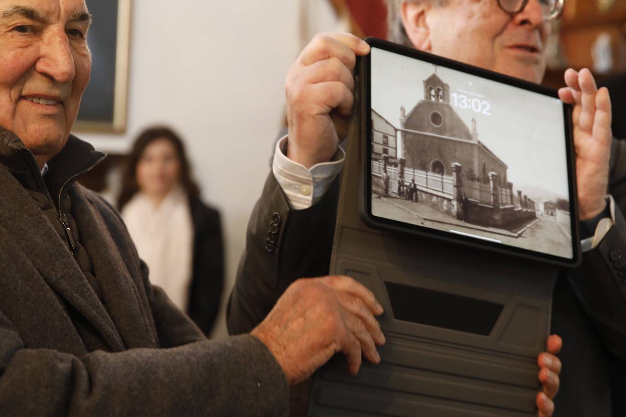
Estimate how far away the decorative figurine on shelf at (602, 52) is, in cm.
460.9
